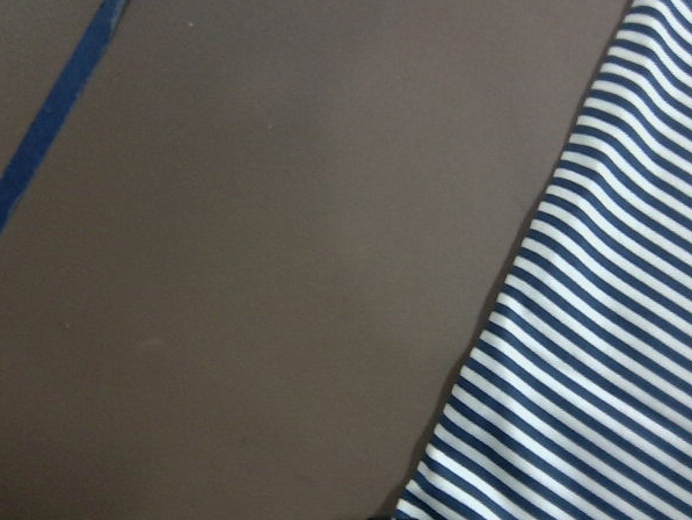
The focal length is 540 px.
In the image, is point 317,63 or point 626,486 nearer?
point 626,486

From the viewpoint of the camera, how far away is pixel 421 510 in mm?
162

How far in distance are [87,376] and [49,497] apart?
39 millimetres

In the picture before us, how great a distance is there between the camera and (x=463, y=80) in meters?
0.18

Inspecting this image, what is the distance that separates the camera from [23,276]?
0.18 meters

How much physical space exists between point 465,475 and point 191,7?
0.586 feet

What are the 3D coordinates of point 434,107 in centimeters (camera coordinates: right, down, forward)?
(2.9, -5.0, 17.8)

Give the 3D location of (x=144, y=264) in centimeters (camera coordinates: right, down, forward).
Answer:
(-6.6, 0.1, 17.9)

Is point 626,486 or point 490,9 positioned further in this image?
point 490,9

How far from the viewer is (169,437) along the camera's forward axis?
17.1 cm

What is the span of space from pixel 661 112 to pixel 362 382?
0.13 metres

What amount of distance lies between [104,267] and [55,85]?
6.7 centimetres

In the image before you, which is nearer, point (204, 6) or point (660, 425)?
point (660, 425)

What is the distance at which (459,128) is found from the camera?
176 millimetres

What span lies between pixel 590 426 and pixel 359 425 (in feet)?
0.23

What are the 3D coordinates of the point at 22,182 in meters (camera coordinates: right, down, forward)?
(-0.110, -0.026, 0.185)

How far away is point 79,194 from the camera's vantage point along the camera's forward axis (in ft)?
0.60

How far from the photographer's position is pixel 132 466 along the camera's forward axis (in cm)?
17.1

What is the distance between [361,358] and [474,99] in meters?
0.09

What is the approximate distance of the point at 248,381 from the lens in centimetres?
17.2

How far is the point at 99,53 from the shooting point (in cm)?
18.8
